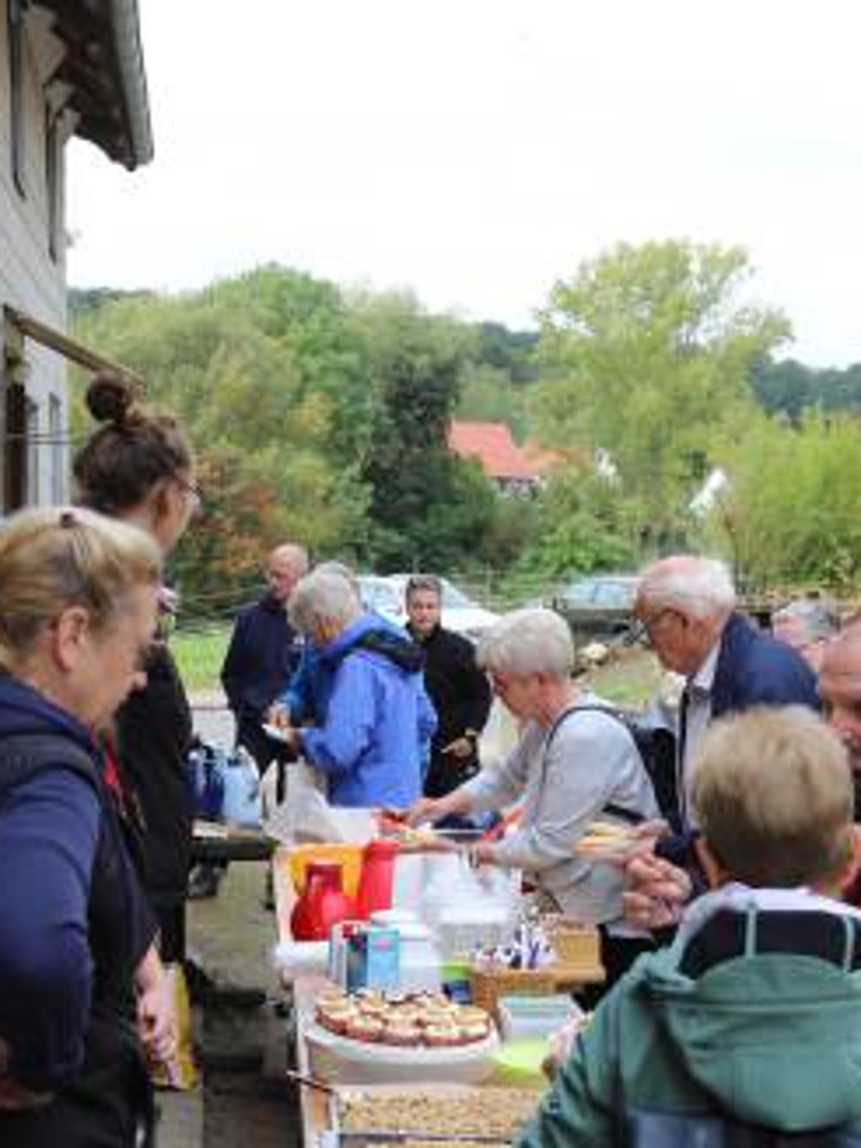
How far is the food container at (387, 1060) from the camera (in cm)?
401.2
